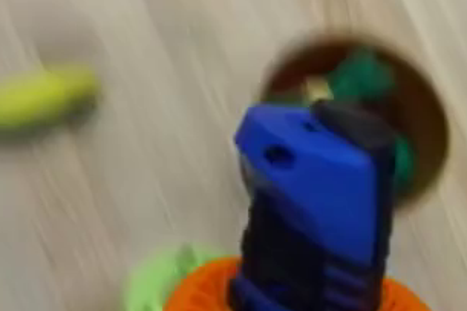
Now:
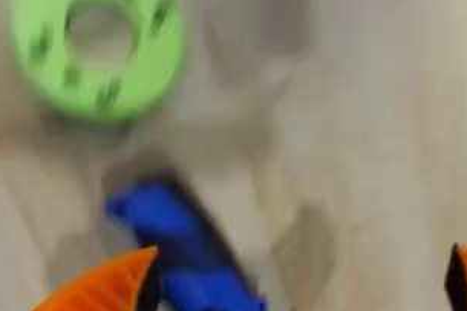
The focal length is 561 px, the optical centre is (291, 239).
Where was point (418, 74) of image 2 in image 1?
[443, 294]
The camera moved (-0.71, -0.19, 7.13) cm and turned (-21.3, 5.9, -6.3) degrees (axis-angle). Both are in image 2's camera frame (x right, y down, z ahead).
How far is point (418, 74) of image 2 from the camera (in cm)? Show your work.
Same point in image 1: (443, 294)
Lens distortion: small
Without the rotation = (443, 294) rotated by (21.3, -5.9, 6.3) degrees = (390, 96)
Shift in x = 390 - 418 = -28 px
Pixels from centre = 390 - 291 = 99 px
Depth = (focal length × move right - pixels from centre × move ahead) / shift = (561 × (-0.71) - 99 × 7.13) / (-28) = (-398.31 - 705.87) / (-28) = -1104.18 / (-28) = 39.4 cm
